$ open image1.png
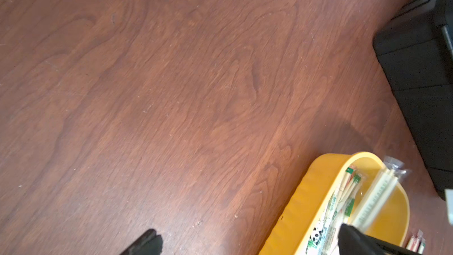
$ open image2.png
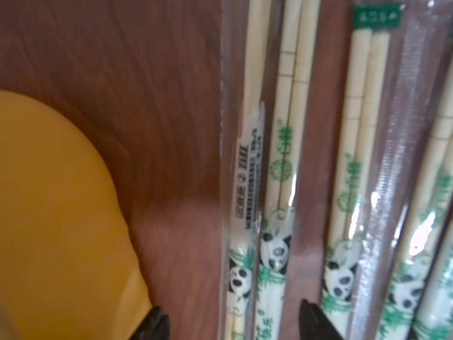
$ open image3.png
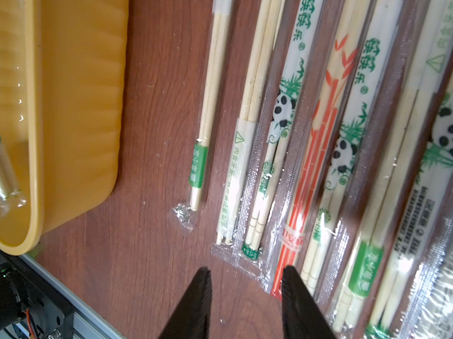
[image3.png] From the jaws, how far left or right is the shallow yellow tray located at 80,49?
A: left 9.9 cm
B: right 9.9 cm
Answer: A: left 9.9 cm
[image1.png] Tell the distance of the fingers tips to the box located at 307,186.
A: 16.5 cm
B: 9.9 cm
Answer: A: 16.5 cm
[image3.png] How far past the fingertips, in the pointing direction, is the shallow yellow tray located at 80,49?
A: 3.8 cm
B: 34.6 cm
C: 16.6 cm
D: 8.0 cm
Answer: D: 8.0 cm
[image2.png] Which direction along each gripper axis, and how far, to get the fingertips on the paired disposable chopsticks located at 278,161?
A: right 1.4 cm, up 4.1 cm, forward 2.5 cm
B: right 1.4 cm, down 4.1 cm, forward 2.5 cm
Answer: A: right 1.4 cm, up 4.1 cm, forward 2.5 cm
